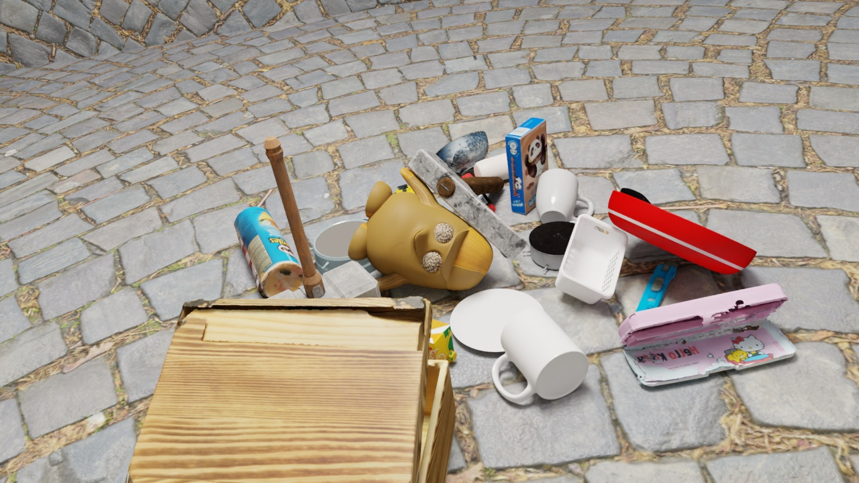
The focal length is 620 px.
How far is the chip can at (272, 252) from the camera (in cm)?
105.2
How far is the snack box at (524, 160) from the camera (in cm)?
110.4
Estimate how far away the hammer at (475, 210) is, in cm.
104.9
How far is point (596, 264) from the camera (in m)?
0.873
